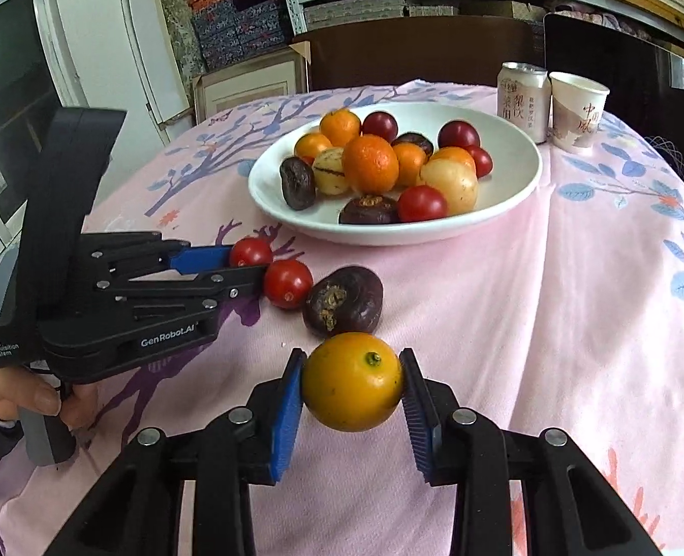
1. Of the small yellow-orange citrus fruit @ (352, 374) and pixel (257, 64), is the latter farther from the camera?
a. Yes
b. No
a.
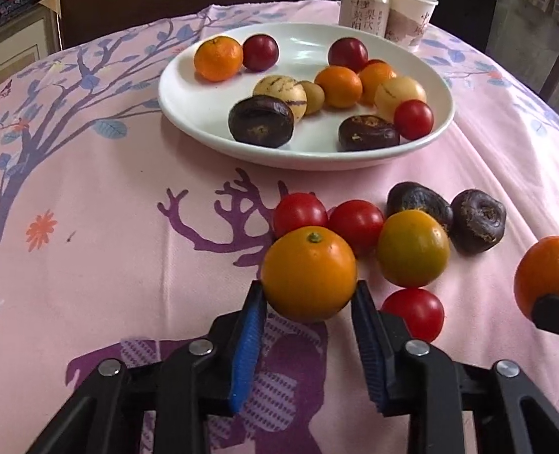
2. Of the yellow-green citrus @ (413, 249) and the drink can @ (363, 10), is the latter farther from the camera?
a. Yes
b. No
a.
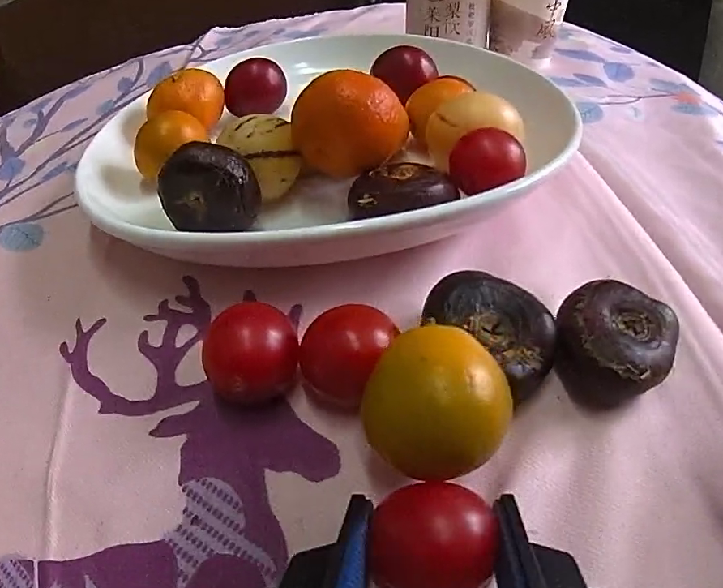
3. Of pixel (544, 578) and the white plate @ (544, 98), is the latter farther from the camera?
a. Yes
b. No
a.
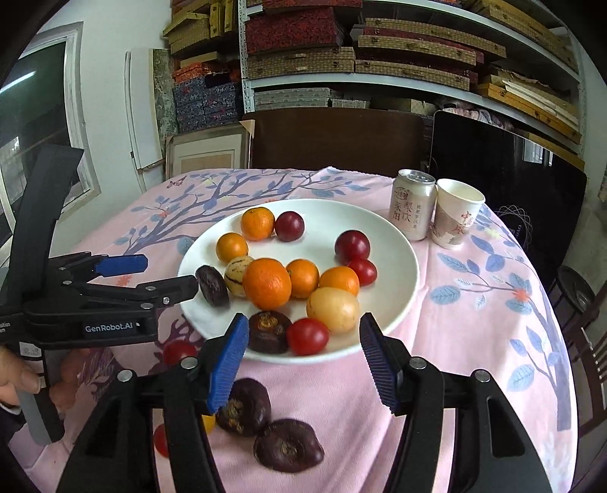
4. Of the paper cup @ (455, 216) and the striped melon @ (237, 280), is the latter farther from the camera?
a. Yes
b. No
b.
